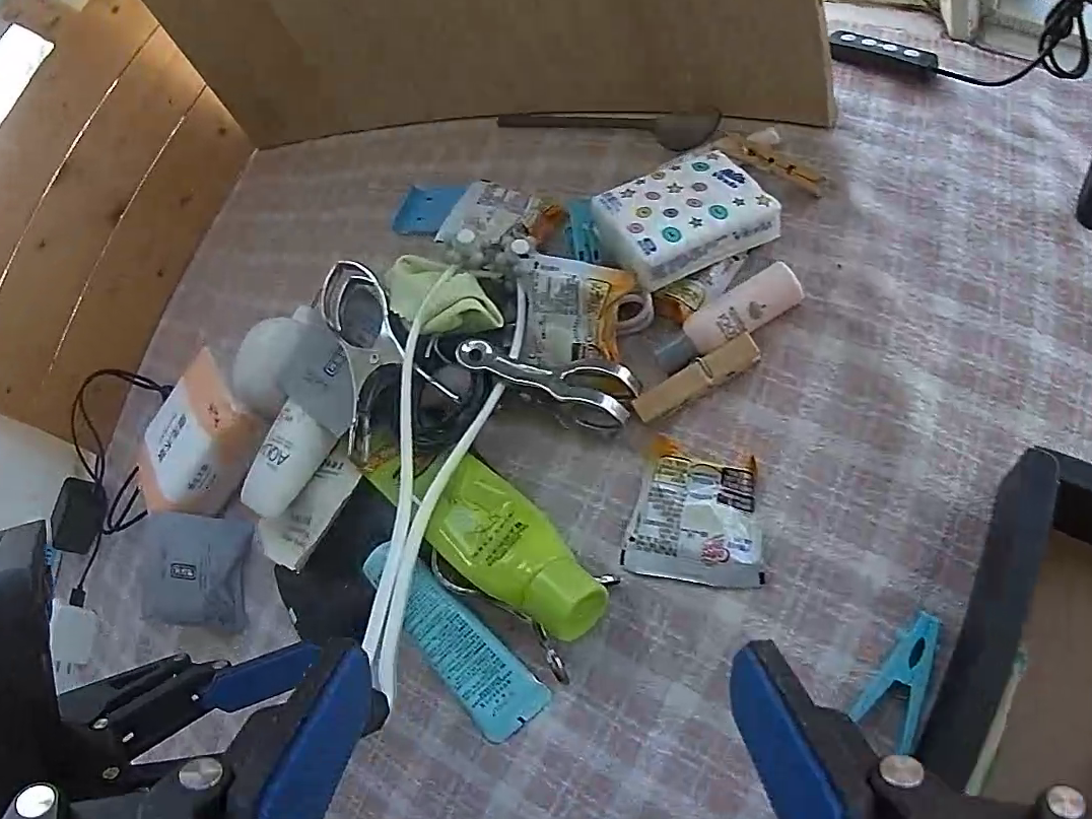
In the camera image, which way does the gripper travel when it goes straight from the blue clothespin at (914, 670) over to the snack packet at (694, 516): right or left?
left
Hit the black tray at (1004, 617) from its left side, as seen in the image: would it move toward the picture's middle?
no
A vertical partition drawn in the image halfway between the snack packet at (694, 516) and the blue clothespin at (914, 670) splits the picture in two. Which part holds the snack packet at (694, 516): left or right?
left
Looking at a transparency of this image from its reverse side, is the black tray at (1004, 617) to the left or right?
left
